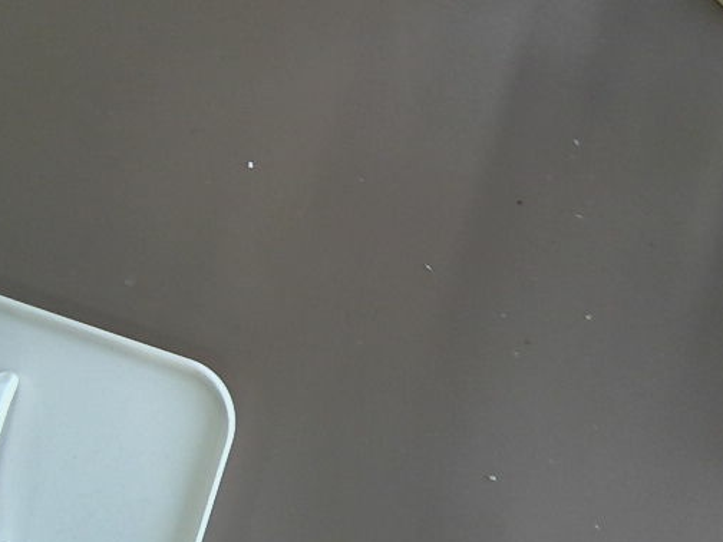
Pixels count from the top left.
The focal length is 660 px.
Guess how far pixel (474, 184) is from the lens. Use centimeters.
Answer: It's 35.5 cm away.
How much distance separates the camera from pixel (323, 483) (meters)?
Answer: About 0.350 m from the camera.
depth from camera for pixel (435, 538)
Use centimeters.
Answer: It's 34.0 cm away.
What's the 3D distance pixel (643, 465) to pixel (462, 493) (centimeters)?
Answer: It's about 9.0 cm.
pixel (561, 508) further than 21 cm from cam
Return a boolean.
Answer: True
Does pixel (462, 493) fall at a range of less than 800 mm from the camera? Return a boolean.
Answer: True
